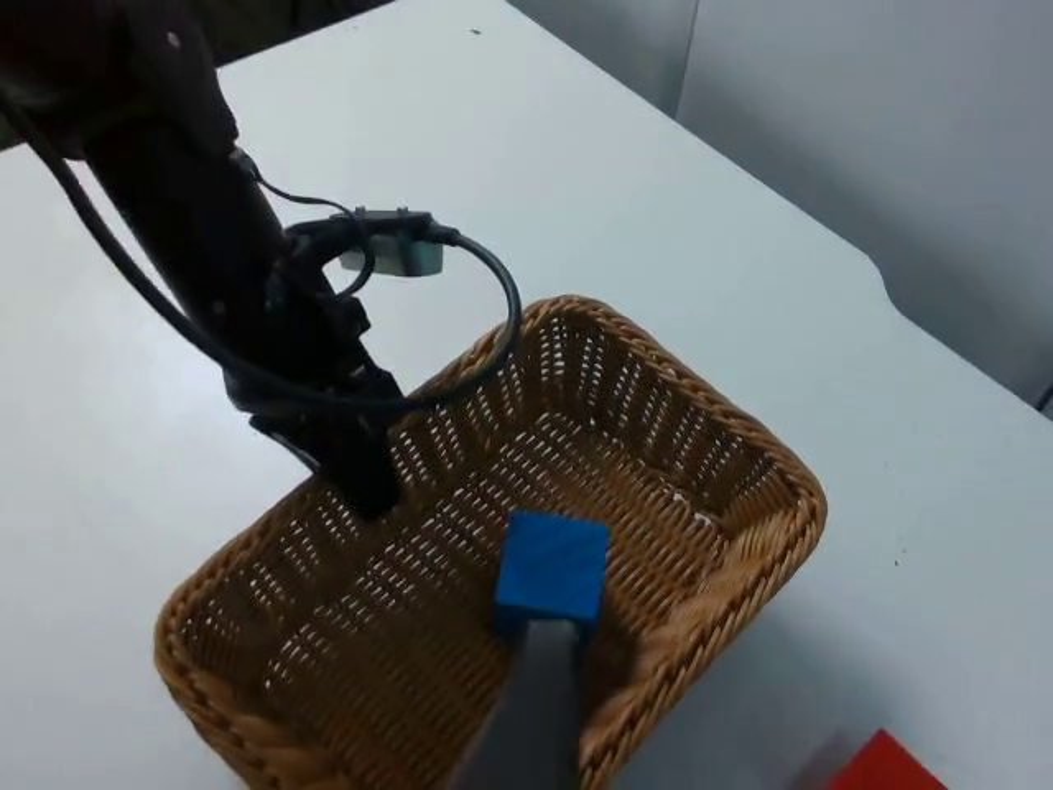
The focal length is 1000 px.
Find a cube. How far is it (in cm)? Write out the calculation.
Location: (552, 568)
Opposite edges: (501, 569), (604, 579)
Apparent size = sqrt((604 - 501)^2 + (579 - 569)^2) = 103 px
Actual size: about 4.9 cm
Depth = focal length * actual size / apparent size = 1000 * 4.9 / 103 = 47.6 cm
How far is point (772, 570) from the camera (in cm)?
47.5
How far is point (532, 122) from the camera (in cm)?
82.9
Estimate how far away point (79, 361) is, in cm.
64.4
